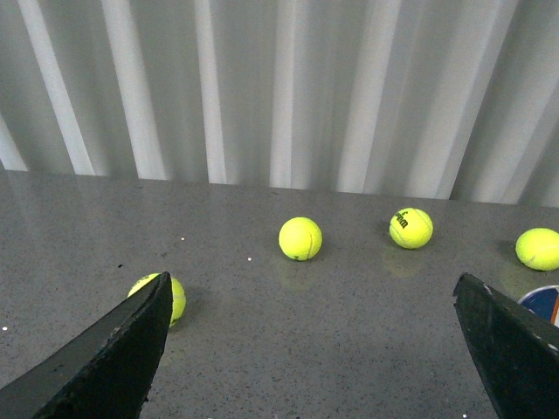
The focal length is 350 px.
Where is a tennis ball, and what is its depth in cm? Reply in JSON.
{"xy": [300, 233], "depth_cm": 52.3}
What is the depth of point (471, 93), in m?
0.631
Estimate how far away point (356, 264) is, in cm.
55.4
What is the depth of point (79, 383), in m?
0.062
